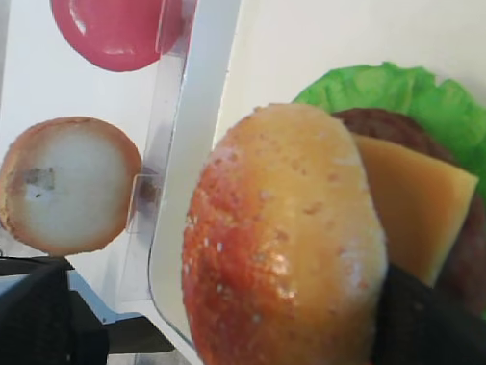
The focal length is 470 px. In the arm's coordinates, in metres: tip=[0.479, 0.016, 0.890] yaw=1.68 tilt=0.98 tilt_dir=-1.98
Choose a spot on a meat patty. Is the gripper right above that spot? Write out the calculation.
Meat patty: at (465, 276)
Spot straight below the gripper: (217, 293)
Gap right in the picture ≈ 0.037 m
Gap up in the picture ≈ 0.004 m
Picture right, in the arm's axes = (cos(yaw), sin(yaw)) = (cos(1.68), sin(1.68)) = (-0.109, 0.994)
Picture up, in the arm's axes = (-sin(yaw), cos(yaw)) = (-0.994, -0.109)
Move = gap right · picture right + gap up · picture up = 0.037 · (-0.109, 0.994) + 0.004 · (-0.994, -0.109) = (-0.008, 0.036) m
Goal = tip + move = (0.479, 0.016) + (-0.008, 0.036) = (0.471, 0.052) m
Length of the move = √((-0.008)² + 0.036²) = 0.037 m
Lined up (within 0.02 m)? 0.037 ≥ 0.02, so no
